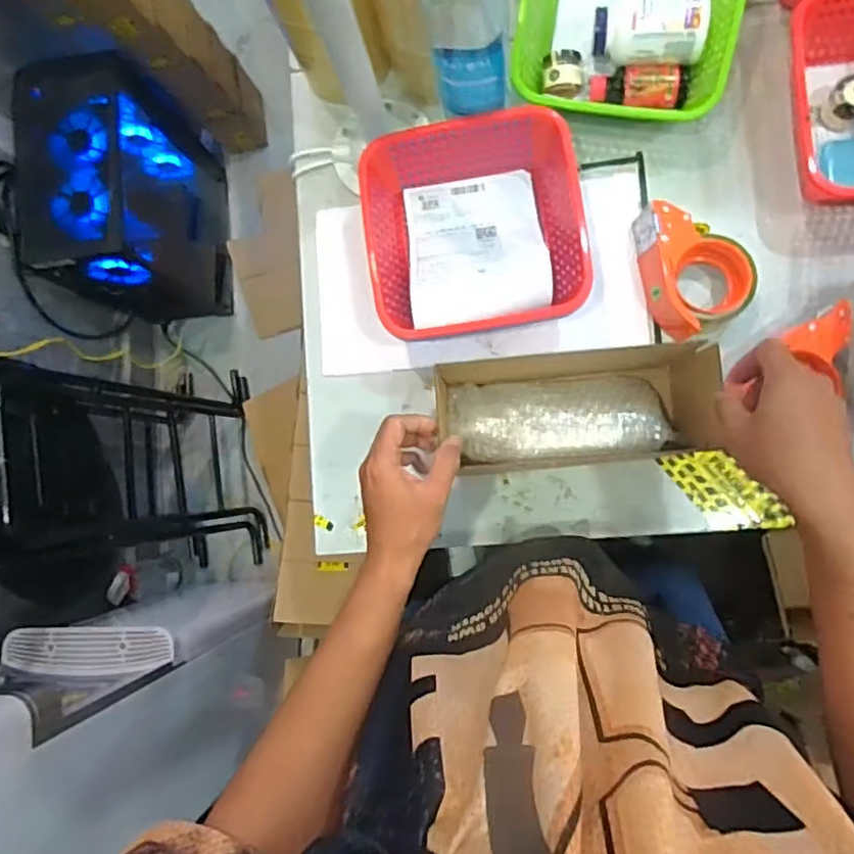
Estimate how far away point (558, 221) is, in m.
0.649
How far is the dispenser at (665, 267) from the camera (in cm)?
68.3
